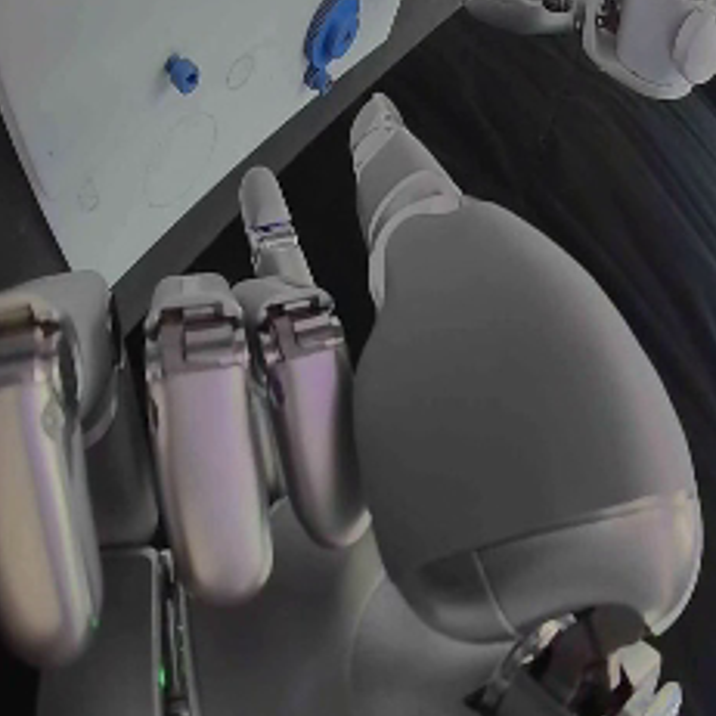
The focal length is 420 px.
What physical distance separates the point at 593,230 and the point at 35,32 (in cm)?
125.1

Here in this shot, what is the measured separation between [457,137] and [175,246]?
0.832 meters

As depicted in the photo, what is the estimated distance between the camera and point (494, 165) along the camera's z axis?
974mm

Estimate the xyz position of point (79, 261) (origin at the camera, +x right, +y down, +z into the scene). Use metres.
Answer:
(-0.162, -0.036, 0.210)

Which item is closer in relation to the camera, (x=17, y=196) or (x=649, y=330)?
(x=17, y=196)

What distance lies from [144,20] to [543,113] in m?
1.308

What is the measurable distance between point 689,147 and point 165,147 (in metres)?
2.346

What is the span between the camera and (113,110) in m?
0.157

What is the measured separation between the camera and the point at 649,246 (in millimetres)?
1146

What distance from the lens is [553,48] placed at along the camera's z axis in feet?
4.229

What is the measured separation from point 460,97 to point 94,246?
3.394 feet

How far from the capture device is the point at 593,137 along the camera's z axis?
3.971 ft

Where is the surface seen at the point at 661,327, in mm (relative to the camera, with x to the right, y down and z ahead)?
(905, -31, 1056)

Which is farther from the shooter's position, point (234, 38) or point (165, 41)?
point (234, 38)

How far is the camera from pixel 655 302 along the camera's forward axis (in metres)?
1.079

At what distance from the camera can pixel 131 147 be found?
0.633ft

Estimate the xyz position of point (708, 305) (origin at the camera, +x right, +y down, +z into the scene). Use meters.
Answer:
(1.274, -0.083, 1.200)

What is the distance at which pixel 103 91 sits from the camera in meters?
0.145

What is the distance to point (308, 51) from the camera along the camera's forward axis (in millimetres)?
287

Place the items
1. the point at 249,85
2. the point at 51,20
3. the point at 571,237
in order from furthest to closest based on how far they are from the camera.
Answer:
the point at 571,237, the point at 249,85, the point at 51,20

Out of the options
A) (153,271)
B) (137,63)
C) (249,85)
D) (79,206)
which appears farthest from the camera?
(153,271)

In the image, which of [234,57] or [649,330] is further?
[649,330]

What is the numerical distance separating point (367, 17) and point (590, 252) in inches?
36.56
